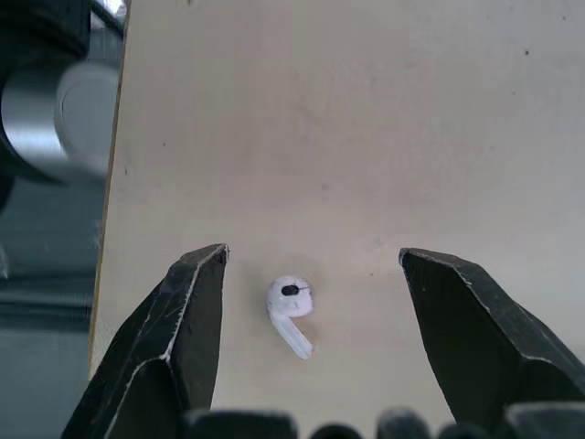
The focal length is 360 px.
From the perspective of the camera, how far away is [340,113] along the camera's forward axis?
13.3 centimetres

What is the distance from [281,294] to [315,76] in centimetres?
8.1

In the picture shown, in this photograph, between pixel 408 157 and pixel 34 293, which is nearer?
pixel 408 157

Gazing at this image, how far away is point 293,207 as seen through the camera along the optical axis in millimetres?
132

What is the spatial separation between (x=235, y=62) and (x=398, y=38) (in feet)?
0.203

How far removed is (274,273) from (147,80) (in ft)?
0.273

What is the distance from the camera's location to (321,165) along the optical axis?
0.435 ft

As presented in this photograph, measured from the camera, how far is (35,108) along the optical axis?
0.236 m

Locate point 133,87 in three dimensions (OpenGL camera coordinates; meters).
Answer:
(-0.058, 0.048, -0.128)

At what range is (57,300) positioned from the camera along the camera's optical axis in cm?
83.5

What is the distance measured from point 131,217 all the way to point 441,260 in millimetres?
105

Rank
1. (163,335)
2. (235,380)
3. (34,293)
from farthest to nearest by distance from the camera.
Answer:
(34,293) → (235,380) → (163,335)

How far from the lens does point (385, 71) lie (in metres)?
0.134

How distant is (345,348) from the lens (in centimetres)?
12.8

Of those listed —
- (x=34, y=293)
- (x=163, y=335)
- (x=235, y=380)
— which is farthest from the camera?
(x=34, y=293)

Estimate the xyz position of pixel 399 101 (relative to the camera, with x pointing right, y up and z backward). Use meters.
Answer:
(0.040, 0.045, -0.134)

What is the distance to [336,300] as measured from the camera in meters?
0.130

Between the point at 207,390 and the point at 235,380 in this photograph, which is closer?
the point at 207,390

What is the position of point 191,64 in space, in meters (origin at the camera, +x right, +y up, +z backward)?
(-0.038, 0.057, -0.129)

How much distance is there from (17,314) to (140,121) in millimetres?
957

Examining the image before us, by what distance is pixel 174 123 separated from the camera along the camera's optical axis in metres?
0.129

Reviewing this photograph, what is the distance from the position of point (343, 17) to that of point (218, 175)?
75mm
